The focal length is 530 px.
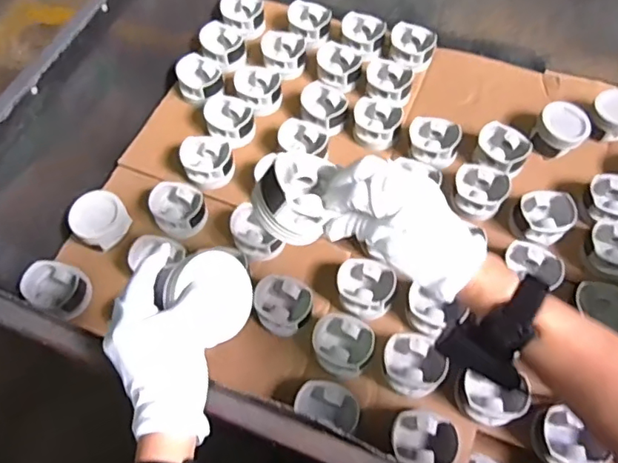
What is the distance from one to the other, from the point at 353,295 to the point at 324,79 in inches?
15.10

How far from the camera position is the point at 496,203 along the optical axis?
0.76 metres

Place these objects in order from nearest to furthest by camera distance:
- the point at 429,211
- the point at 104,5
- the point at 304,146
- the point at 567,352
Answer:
1. the point at 567,352
2. the point at 429,211
3. the point at 104,5
4. the point at 304,146

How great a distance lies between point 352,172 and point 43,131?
45.6cm

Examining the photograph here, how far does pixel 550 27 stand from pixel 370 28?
29.2cm

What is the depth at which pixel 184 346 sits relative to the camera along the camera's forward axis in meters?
0.43

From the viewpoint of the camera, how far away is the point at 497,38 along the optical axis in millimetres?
921

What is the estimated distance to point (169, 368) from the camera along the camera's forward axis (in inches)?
16.42

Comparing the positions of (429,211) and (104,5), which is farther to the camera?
(104,5)

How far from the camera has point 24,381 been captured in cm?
125.2

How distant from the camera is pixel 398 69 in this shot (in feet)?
2.88

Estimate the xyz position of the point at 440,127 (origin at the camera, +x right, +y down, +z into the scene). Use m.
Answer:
(0.202, -0.159, 0.817)

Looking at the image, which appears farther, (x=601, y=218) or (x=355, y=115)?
(x=355, y=115)

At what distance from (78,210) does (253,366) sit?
332mm

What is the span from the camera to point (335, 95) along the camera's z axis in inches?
34.04

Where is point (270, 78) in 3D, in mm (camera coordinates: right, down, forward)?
(-65, -254, 883)

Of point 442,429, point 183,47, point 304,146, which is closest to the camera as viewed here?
point 442,429

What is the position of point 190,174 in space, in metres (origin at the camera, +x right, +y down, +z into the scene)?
(-0.180, -0.086, 0.807)

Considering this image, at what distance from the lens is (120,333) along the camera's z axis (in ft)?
1.37

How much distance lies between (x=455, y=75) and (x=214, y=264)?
0.64 m

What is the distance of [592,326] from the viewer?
390 mm

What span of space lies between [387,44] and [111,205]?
0.53 meters
